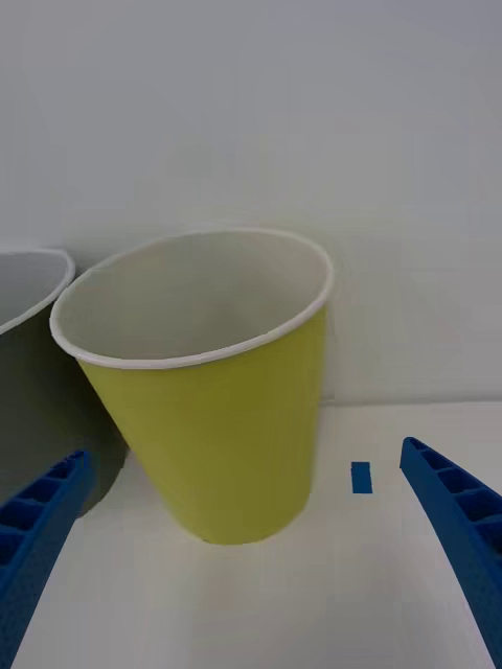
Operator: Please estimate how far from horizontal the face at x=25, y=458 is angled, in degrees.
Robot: About 83 degrees.
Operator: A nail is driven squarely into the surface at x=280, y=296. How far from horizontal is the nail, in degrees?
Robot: About 5 degrees.
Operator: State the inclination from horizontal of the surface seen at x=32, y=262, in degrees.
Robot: About 74 degrees.
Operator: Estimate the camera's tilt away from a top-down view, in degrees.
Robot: About 57 degrees.
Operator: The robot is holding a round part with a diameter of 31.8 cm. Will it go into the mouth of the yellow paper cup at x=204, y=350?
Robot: Nope.
